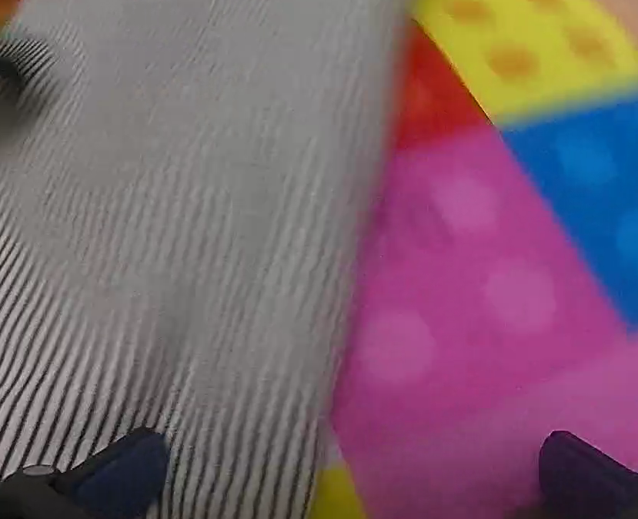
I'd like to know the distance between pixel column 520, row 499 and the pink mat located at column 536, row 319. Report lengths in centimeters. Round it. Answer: 5 cm
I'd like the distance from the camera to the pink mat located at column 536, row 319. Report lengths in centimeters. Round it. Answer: 16 cm
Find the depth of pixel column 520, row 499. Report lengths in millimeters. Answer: 130 mm
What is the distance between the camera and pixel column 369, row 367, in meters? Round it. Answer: 0.15 m
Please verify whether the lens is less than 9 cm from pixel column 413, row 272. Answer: no
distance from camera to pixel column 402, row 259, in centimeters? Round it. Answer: 17 cm
